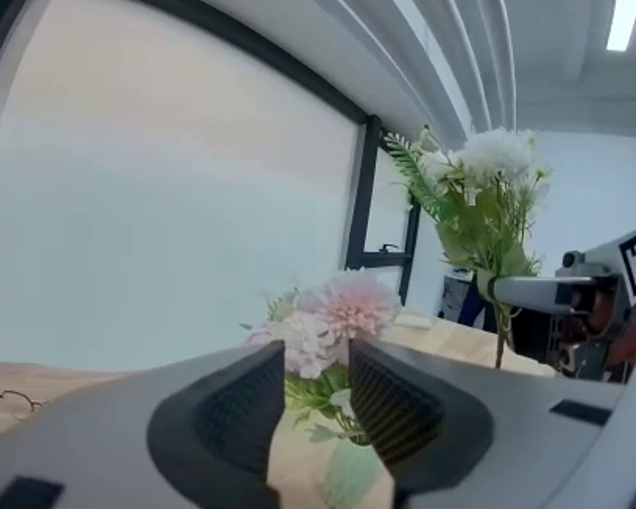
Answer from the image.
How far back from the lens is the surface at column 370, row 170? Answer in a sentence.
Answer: From where the picture was taken, the surface at column 370, row 170 is about 1.300 m away.
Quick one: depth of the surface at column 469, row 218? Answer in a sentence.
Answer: From the viewpoint of this photo, the surface at column 469, row 218 is 0.199 m away.
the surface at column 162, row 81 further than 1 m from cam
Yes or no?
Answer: no
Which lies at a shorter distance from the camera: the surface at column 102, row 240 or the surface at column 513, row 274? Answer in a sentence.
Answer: Measured from the camera, the closer of the surface at column 102, row 240 and the surface at column 513, row 274 is the surface at column 513, row 274.
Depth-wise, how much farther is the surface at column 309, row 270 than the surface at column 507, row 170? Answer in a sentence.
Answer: The range offset of the surface at column 309, row 270 beyond the surface at column 507, row 170 is 1.054 m.
